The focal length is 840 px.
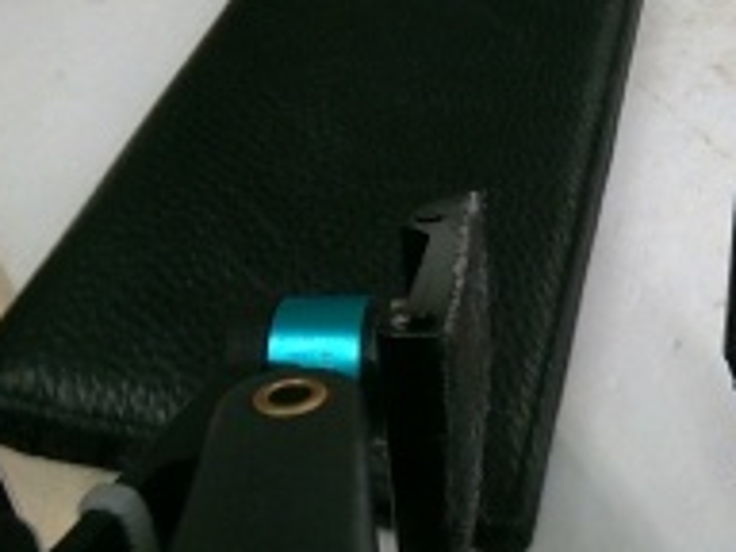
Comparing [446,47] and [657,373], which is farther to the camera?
[446,47]

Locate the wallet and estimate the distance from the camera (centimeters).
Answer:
(404,59), 18.9 centimeters

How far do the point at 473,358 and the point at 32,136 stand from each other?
142mm

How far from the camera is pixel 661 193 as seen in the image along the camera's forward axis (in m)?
0.18

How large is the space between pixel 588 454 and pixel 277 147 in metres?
0.09

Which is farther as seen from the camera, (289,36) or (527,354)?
(289,36)

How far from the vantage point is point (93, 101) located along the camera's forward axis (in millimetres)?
209

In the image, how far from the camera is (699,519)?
0.430 ft

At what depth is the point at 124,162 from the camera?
0.18 meters

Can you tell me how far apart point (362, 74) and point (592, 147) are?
2.08 inches

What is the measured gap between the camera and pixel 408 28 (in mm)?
194

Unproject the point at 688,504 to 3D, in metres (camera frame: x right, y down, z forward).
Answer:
(0.054, 0.039, 0.133)

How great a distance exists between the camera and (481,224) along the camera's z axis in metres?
0.11

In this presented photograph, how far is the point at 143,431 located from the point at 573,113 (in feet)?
0.34

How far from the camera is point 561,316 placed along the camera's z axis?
0.15 meters

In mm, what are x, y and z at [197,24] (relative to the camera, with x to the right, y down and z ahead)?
(-41, -63, 224)

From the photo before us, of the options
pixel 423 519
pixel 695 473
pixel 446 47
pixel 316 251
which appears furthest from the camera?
pixel 446 47

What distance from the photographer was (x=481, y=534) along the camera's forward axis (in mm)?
130
